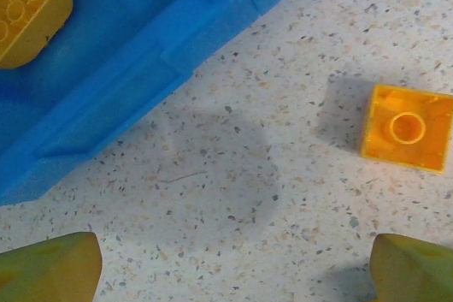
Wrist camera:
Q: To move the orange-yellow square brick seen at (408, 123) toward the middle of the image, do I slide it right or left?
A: left
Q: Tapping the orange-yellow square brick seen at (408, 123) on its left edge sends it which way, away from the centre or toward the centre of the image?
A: away from the centre
